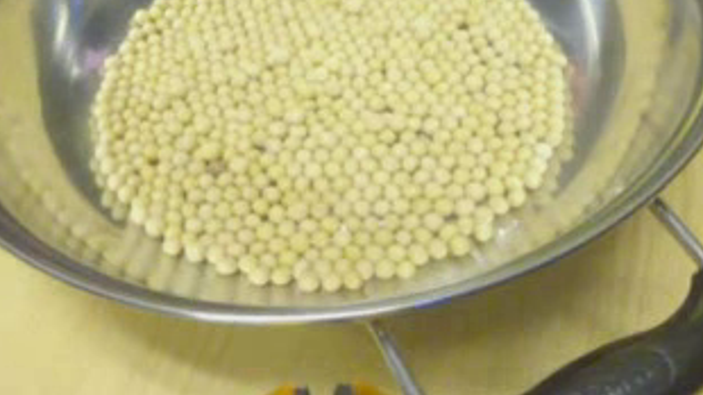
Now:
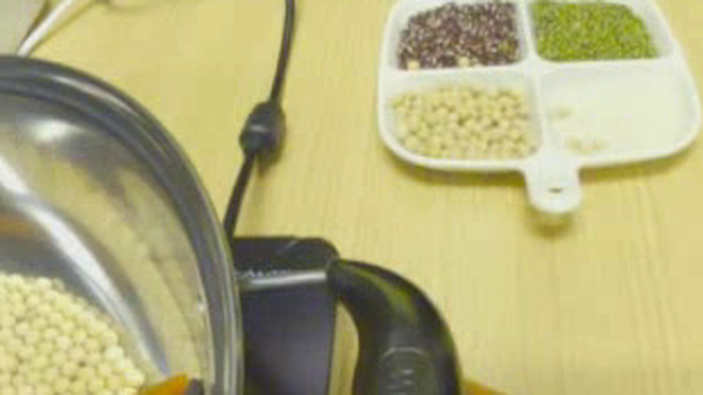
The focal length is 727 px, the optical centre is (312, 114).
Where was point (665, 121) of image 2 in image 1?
out of view
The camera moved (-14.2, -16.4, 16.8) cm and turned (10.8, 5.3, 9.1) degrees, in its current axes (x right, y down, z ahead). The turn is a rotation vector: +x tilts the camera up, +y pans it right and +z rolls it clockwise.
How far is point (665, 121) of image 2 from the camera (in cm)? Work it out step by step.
Match in image 1: out of view, so can't triangulate
Depth by eye ≈ 31.8 cm
